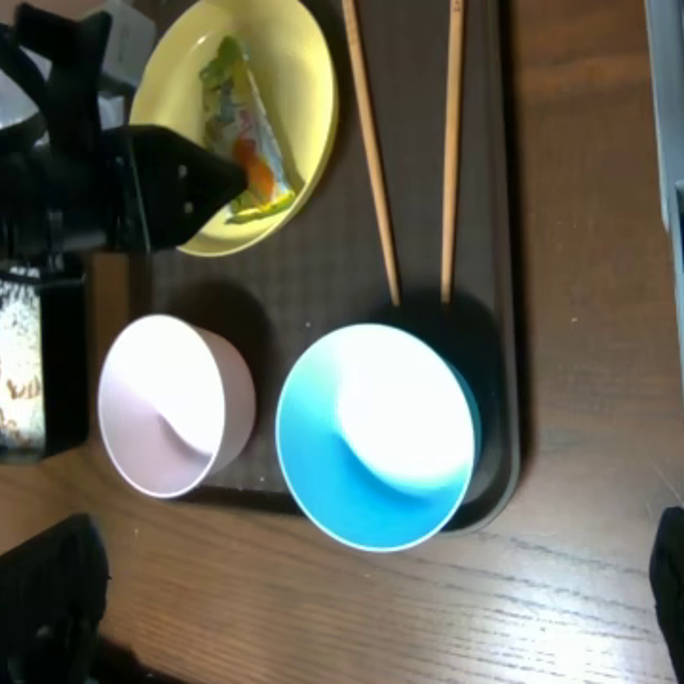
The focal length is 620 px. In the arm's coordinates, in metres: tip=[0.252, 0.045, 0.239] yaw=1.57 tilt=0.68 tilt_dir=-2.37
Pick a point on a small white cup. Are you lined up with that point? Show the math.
Small white cup: pixel (175, 388)
Where the gripper would land, going straight down: (611, 429)
Error right in the image ≈ -0.297 m
Error up in the image ≈ 0.014 m
Image right, in the arm's axes = (cos(yaw), sin(yaw)) = (cos(1.57), sin(1.57)) = (0.001, 1.000)
Image up, in the arm's axes = (-sin(yaw), cos(yaw)) = (-1.000, 0.001)
Move = error right · image right + error up · image up = -0.297 · (0.001, 1.000) + 0.014 · (-1.000, 0.001) = (-0.014, -0.297) m
Goal = tip + move = (0.252, 0.045) + (-0.014, -0.297) = (0.238, -0.252) m
Distance to move = √((-0.014)² + (-0.297)²) = 0.297 m
Lined up (within 0.02 m)? 0.297 ≥ 0.02, so no
